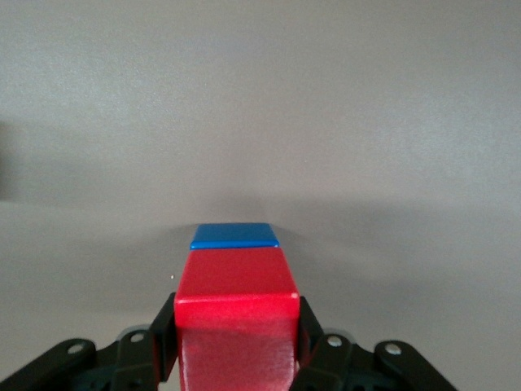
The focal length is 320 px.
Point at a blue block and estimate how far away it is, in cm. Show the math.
Position in the image: (229, 235)
Opposite edges: (193, 237), (274, 234)
Span in pixels = √((274 - 193)² + (237 - 234)²) = 81 px
Physical span ≈ 4.9 cm
Depth = focal length · physical span / span in pixels = 320 · 4.9 / 81 = 19.4 cm
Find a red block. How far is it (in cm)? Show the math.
Position in the image: (238, 299)
Opposite edges: (175, 319), (297, 319)
Span in pixels = 297 - 175 = 122 px
Physical span ≈ 5.0 cm
Depth = focal length · physical span / span in pixels = 320 · 5.0 / 122 = 13.1 cm
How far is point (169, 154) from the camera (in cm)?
21.1
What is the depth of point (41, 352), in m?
0.222
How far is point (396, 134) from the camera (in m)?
0.221
